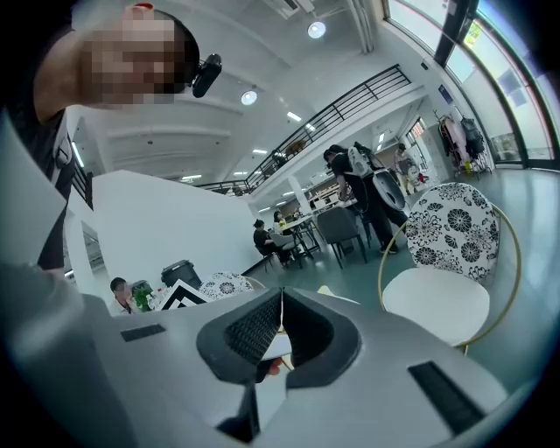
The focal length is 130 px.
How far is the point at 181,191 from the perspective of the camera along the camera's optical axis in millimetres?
2728

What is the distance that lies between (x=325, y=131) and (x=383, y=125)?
2179 mm

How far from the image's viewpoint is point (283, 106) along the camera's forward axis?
4.602 m

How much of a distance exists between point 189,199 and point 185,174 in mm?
5113

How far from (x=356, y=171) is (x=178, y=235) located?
3.265m

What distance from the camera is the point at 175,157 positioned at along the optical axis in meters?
4.937

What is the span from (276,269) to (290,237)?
1.054 metres

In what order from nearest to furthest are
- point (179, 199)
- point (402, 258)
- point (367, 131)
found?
point (402, 258) → point (179, 199) → point (367, 131)

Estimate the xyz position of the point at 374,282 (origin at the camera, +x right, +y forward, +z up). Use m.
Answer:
(0.880, 1.030, -0.563)

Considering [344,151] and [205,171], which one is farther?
[205,171]

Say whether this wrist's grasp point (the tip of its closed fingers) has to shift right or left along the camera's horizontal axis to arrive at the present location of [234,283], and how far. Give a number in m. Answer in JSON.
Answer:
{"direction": "left", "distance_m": 0.313}

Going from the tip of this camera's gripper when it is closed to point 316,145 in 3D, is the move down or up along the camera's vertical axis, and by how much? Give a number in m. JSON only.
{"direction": "up", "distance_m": 2.522}

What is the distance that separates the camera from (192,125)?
415.6cm

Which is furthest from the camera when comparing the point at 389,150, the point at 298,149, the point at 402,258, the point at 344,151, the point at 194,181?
the point at 194,181

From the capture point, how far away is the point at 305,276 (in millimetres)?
1864

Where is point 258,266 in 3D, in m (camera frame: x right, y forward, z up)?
(-0.664, 3.662, -1.266)

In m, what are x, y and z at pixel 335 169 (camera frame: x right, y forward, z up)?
(0.624, 1.404, 0.618)

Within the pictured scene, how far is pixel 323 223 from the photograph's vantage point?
1445 mm

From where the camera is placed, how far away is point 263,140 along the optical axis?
633.1 cm

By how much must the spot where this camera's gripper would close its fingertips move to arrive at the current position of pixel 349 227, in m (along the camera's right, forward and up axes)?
(0.737, 1.218, -0.005)

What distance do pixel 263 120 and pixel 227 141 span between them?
231.3cm

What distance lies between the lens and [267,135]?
603.9 centimetres

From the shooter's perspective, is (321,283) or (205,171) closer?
(321,283)

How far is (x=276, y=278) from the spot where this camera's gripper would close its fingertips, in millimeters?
2417

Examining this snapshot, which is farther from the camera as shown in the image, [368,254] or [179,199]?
[179,199]

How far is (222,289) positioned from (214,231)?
2.624 meters

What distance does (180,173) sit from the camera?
234.43 inches
